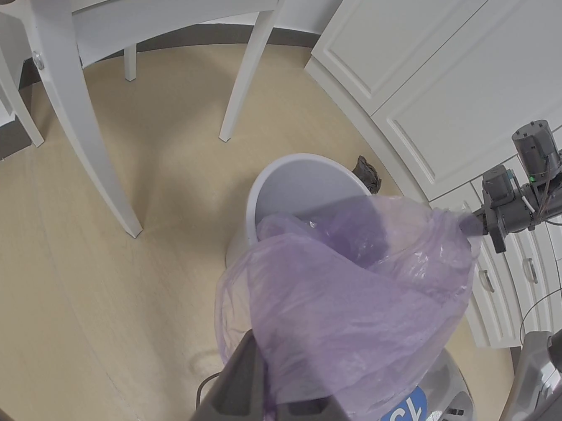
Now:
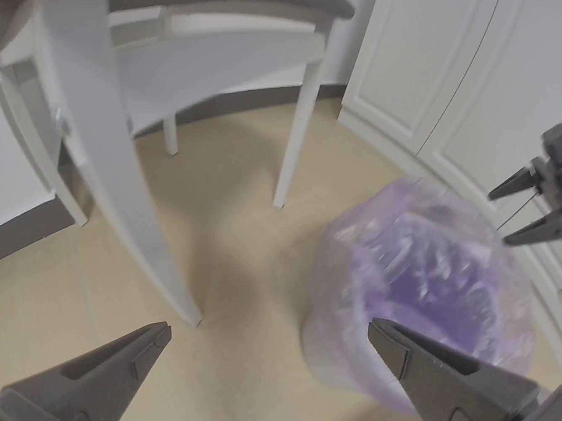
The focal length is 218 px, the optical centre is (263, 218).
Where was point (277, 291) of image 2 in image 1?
[210, 213]
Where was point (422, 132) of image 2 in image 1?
[380, 96]
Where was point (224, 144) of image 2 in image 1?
[183, 75]
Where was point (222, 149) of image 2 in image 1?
[180, 79]
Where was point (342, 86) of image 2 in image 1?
[315, 36]
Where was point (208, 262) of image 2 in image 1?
[152, 182]
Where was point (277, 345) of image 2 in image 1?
[204, 259]
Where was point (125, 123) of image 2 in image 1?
[79, 61]
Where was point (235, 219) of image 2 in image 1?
[181, 147]
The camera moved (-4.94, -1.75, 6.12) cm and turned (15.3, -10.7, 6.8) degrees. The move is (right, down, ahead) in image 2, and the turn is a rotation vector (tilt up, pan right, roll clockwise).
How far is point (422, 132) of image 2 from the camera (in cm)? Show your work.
Same point in image 1: (380, 96)
Lens distortion: too large to triangulate
Depth by eye ≈ 63.6 cm
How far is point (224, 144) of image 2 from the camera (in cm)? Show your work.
Same point in image 1: (183, 75)
Lens distortion: too large to triangulate
Depth by eye ≈ 69.2 cm
